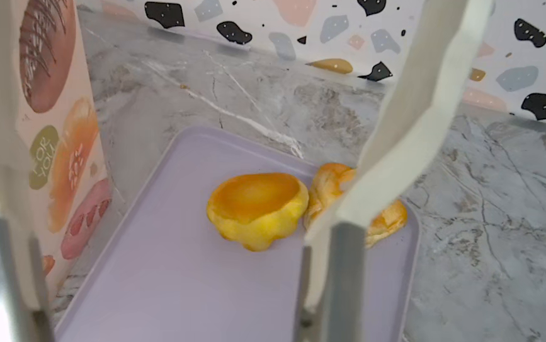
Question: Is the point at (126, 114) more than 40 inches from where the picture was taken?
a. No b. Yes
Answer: a

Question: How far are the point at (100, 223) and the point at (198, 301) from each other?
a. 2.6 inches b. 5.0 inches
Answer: b

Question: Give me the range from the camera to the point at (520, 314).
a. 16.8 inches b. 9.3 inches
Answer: a

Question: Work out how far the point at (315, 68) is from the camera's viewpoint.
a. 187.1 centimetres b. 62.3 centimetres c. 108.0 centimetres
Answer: b

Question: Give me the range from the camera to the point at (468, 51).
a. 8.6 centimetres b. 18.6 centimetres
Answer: a

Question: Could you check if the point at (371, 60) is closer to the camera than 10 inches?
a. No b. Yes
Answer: a

